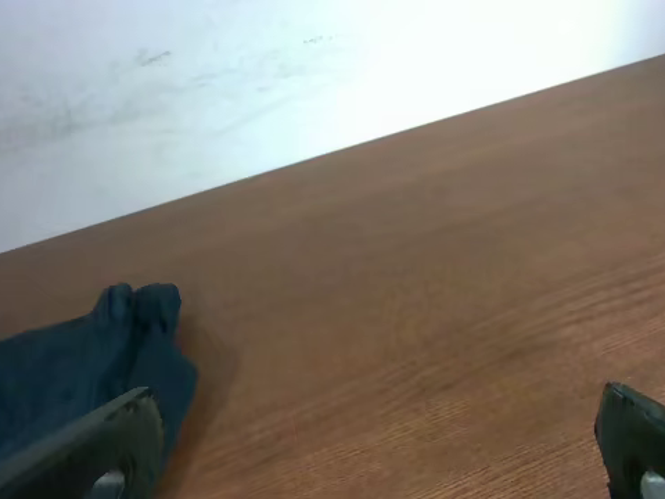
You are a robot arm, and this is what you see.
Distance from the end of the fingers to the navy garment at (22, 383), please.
14.0 inches
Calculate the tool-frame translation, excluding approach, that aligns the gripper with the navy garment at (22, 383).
10.3 inches to the left and 6.2 inches down
